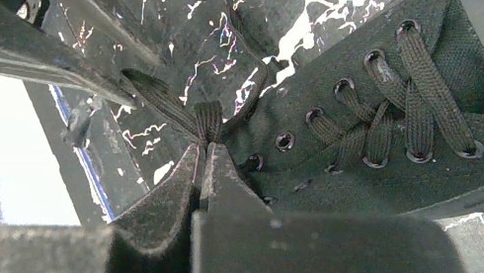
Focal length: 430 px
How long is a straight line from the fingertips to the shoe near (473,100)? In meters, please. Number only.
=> 0.091
